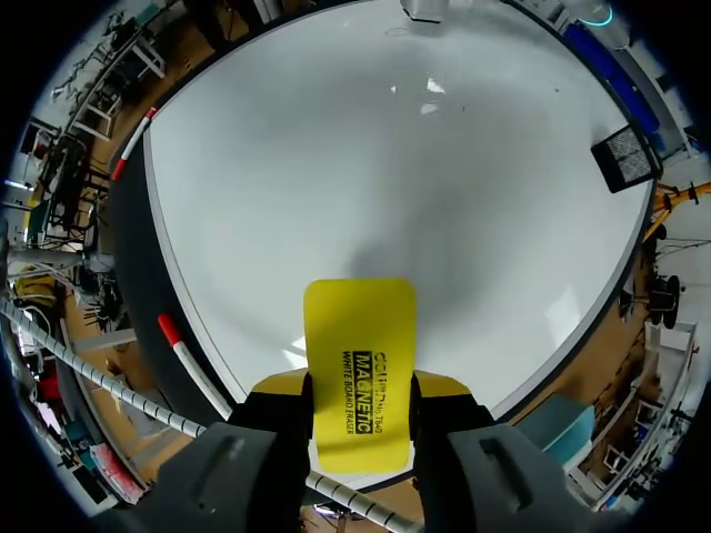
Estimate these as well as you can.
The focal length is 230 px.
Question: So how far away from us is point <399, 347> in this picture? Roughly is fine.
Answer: 9 cm

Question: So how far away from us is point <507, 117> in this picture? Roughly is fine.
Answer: 17 cm

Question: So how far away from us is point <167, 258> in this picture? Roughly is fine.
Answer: 19 cm

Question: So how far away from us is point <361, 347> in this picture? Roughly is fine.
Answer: 9 cm

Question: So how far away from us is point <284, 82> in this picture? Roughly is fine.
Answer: 19 cm

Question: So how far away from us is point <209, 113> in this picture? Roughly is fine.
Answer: 19 cm

